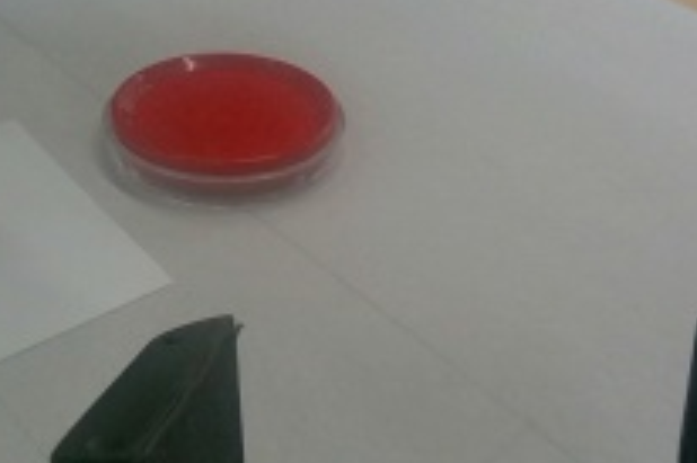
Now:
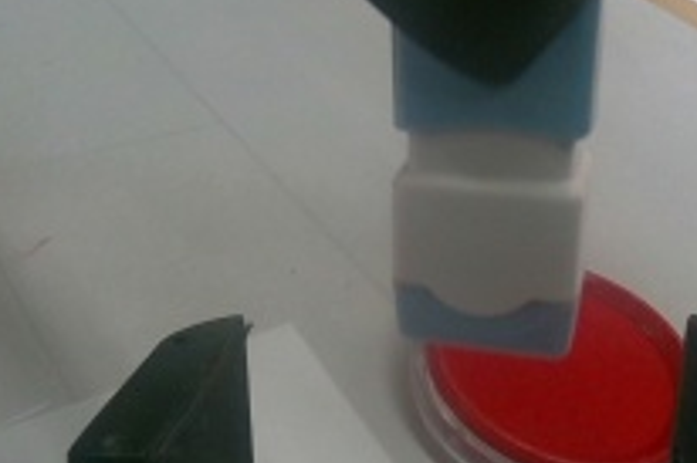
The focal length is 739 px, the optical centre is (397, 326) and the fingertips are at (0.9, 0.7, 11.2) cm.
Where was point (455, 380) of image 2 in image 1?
[134, 128]
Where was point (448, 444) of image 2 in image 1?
[135, 177]
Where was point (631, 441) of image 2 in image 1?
[292, 133]
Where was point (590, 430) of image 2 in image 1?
[253, 136]
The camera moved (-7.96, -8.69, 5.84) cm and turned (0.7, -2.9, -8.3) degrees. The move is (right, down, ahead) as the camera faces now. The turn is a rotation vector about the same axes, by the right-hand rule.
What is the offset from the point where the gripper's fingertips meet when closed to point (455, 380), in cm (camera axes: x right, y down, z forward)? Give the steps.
In image 1: (134, 128)
Lens distortion: small
Corrected for the turn = (134, 128) rotated by (-0.7, 2.9, 8.3) degrees = (206, 108)
Shift in y = 108 - 380 = -272 px
Pixels from centre = 108 - 326 = -218 px
Depth = (focal length × move down - pixels from centre × move ahead) / shift = (739 × (-8.69) - (-218) × 5.84) / (-272) = (-6421.91 - (-1273.12)) / (-272) = -5148.79 / (-272) = 18.9 cm
Right of the camera = (x - centre x) × depth / focal length = (455 - 397) × 18.9 / 739 = 1.5 cm
Down from the camera = (y - centre y) × depth / focal length = (380 - 326) × 18.9 / 739 = 1.4 cm
Offset = (right, down, depth) - fingertips = (1.5, 1.4, 18.9) - (0.9, 0.7, 11.2) = (0.6, 0.7, 7.7) cm
Between the fingers? no
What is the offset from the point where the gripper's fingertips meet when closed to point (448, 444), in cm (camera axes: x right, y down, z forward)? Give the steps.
In image 1: (135, 177)
Lens distortion: small
Corrected for the turn = (135, 177) rotated by (-0.7, 2.9, 8.3) degrees = (200, 156)
Shift in y = 156 - 444 = -288 px
Pixels from centre = 156 - 326 = -170 px
Depth = (focal length × move down - pixels from centre × move ahead) / shift = (739 × (-8.69) - (-170) × 5.84) / (-288) = (-6421.91 - (-992.8)) / (-288) = -5429.11 / (-288) = 18.9 cm
Right of the camera = (x - centre x) × depth / focal length = (448 - 397) × 18.9 / 739 = 1.3 cm
Down from the camera = (y - centre y) × depth / focal length = (444 - 326) × 18.9 / 739 = 3.0 cm
Offset = (right, down, depth) - fingertips = (1.3, 3.0, 18.9) - (0.9, 0.7, 11.2) = (0.4, 2.3, 7.7) cm
Between the fingers? no
